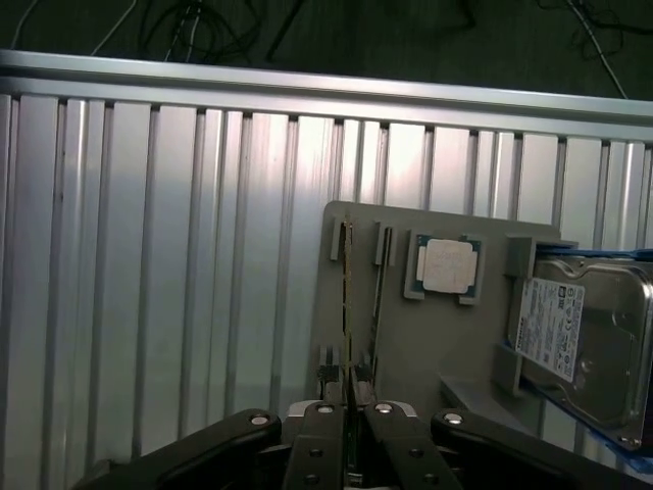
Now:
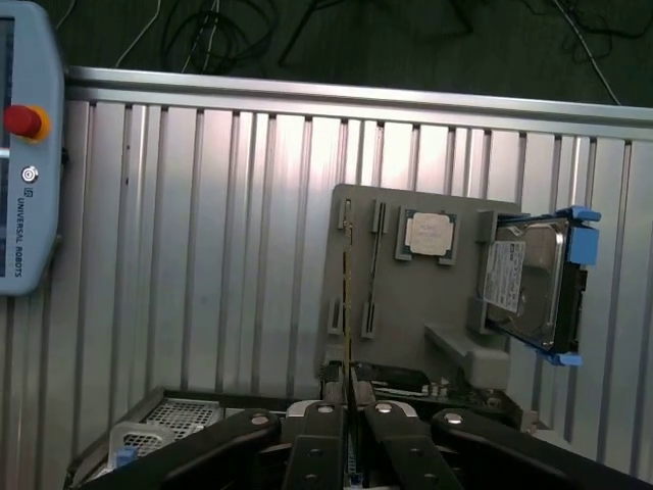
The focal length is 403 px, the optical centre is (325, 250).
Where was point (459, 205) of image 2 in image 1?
[484, 229]
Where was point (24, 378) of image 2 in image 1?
out of view
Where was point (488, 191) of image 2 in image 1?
[518, 209]
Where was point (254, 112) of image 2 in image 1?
[224, 110]
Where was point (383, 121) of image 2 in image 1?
[387, 122]
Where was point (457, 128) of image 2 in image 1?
[481, 131]
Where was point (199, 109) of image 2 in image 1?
[154, 106]
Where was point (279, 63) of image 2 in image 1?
[267, 58]
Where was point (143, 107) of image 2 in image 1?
[81, 103]
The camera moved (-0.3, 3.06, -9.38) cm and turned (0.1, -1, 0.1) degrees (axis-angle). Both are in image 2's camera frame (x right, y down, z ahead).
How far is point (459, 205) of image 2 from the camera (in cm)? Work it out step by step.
Match in image 1: (484, 229)
Lens distortion: small
With the camera's turn undone = (484, 229) rotated by (-0.1, 1, -0.1) degrees = (492, 229)
Shift in x = 492 - 459 = 33 px
Pixels from centre = 492 - 325 = 167 px
Depth = (focal length * move right - pixels from centre * move ahead) / shift = (403 * (-0.3) - 167 * (-9.38)) / 33 = (-120.9 - (-1566.46)) / 33 = 1445.56 / 33 = 43.8 cm
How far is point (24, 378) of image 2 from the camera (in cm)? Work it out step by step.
Match in image 1: out of view, so can't triangulate
Depth by eye: about 44.3 cm
